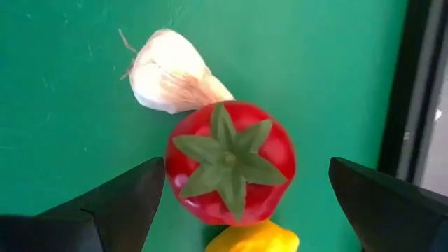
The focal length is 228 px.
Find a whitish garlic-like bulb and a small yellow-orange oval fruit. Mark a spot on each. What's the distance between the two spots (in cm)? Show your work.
Whitish garlic-like bulb: at (171, 80), depth ≈ 11.4 cm
Small yellow-orange oval fruit: at (253, 240), depth ≈ 13.5 cm
Gap across the image ≈ 10.1 cm
Depth gap = 13.5 - 11.4 = 2.1 cm
Total distance = √(gap across the image² + depth gap²) = √(10.1² + 2.1²) = 10.3 cm
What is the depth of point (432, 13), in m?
0.145
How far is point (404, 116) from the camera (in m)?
0.155
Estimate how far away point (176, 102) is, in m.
0.121
